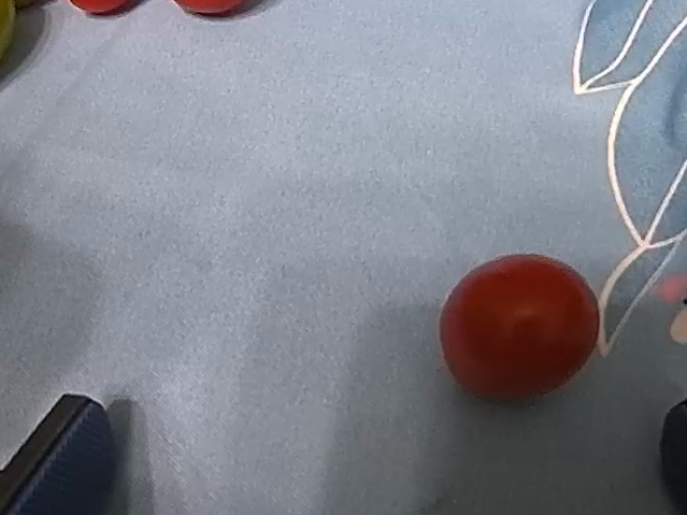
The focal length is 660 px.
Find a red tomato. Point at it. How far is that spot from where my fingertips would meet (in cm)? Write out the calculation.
Where the fingertips would meet: at (401, 402), depth ≈ 12.9 cm
Red tomato: at (520, 319), depth ≈ 10.4 cm
Ahead = object depth − fingertip depth = 10.4 − 12.9 = -2.5 cm
Right of the fingertips ≈ 1.9 cm
Down from the fingertips ≈ -2.0 cm
Total distance = √(ahead² + right² + down²) = √((-2.5)² + 1.9² + (-2.0)²) = 3.7 cm
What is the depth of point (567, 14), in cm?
19.8
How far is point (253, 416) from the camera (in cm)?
11.5
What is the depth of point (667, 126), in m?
0.161
